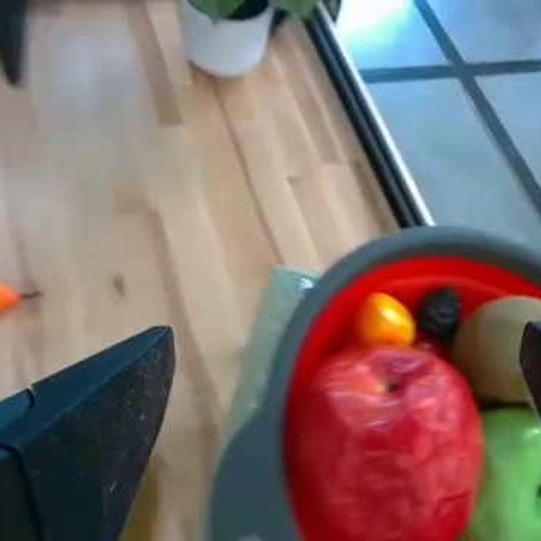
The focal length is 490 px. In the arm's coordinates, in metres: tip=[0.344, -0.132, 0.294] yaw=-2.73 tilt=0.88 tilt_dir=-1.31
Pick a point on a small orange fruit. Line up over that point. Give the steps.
Small orange fruit: pixel (388, 319)
Spot straight below the gripper: (303, 424)
Offset right in the image ≈ 0.042 m
Offset up in the image ≈ 0.053 m
Image right, in the arm's axes = (cos(yaw), sin(yaw)) = (cos(-2.73), sin(-2.73)) = (-0.916, -0.400)
Image up, in the arm's axes = (-sin(yaw), cos(yaw)) = (0.400, -0.916)
Move = offset right × image right + offset up × image up = 0.042 × (-0.916, -0.400) + 0.053 × (0.400, -0.916) = (-0.017, -0.065) m
Target = tip + move = (0.344, -0.132) + (-0.017, -0.065) = (0.327, -0.197) m
Distance to move = √((-0.017)² + (-0.065)²) = 0.067 m
Lined up to begin with (within 0.02 m)? 0.067 ≥ 0.02, so no
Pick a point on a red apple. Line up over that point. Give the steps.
Red apple: pixel (385, 421)
Spot straight below the gripper: (303, 424)
Offset right in the image ≈ 0.026 m
Offset up in the image ≈ -0.001 m
Image right, in the arm's axes = (cos(yaw), sin(yaw)) = (cos(-2.73), sin(-2.73)) = (-0.916, -0.400)
Image up, in the arm's axes = (-sin(yaw), cos(yaw)) = (0.400, -0.916)
Move = offset right × image right + offset up × image up = 0.026 × (-0.916, -0.400) + (-0.001) × (0.400, -0.916) = (-0.024, -0.009) m
Target = tip + move = (0.344, -0.132) + (-0.024, -0.009) = (0.320, -0.141) m
Distance to move = √((-0.024)² + (-0.009)²) = 0.026 m
Lined up to begin with (within 0.02 m)? 0.026 ≥ 0.02, so no
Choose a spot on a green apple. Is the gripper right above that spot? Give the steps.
Green apple: pixel (531, 469)
Spot straight below the gripper: (303, 424)
Offset right in the image ≈ 0.100 m
Offset up in the image ≈ -0.011 m
Image right, in the arm's axes = (cos(yaw), sin(yaw)) = (cos(-2.73), sin(-2.73)) = (-0.916, -0.400)
Image up, in the arm's axes = (-sin(yaw), cos(yaw)) = (0.400, -0.916)
Move = offset right × image right + offset up × image up = 0.100 × (-0.916, -0.400) + (-0.011) × (0.400, -0.916) = (-0.096, -0.030) m
Target = tip + move = (0.344, -0.132) + (-0.096, -0.030) = (0.248, -0.162) m
Distance to move = √((-0.096)² + (-0.030)²) = 0.101 m
Lined up (within 0.02 m)? 0.101 ≥ 0.02, so no
